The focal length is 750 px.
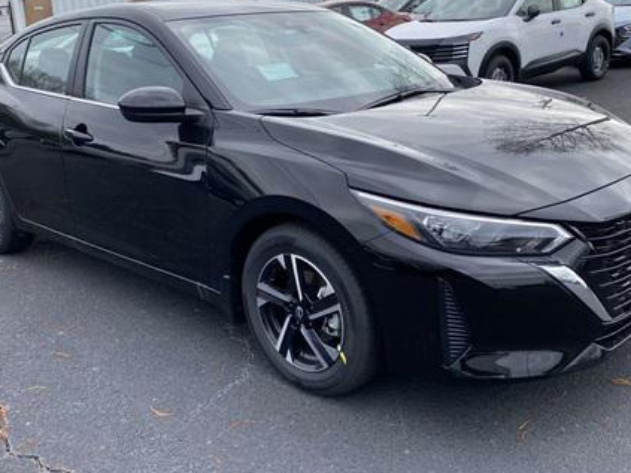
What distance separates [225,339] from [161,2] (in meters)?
2.04

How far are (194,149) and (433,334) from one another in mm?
1419

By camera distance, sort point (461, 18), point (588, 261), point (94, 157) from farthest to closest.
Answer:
point (461, 18) → point (94, 157) → point (588, 261)

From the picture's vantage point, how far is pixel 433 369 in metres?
2.85

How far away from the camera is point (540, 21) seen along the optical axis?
11.1 meters

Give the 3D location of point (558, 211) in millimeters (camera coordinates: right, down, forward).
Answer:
(884, -93, 2748)

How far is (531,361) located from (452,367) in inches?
11.2

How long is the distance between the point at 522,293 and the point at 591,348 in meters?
0.38

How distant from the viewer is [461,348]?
2.78m

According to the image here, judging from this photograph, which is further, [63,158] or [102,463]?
[63,158]

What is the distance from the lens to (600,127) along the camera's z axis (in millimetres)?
3508

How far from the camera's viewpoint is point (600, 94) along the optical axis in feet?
37.2

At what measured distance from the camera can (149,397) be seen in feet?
11.0

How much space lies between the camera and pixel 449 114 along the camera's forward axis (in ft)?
11.5

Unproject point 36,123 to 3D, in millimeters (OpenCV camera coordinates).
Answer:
(-1654, -673, 4411)

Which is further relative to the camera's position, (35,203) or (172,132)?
(35,203)

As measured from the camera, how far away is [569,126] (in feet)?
11.3

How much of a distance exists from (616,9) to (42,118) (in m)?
13.0

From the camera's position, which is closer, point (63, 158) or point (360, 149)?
point (360, 149)

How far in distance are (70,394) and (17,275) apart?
1.79 meters

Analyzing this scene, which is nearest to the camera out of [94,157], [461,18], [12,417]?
[12,417]

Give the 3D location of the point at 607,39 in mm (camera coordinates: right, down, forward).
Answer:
(4925, -3320, 12681)

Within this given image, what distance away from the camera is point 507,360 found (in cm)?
277
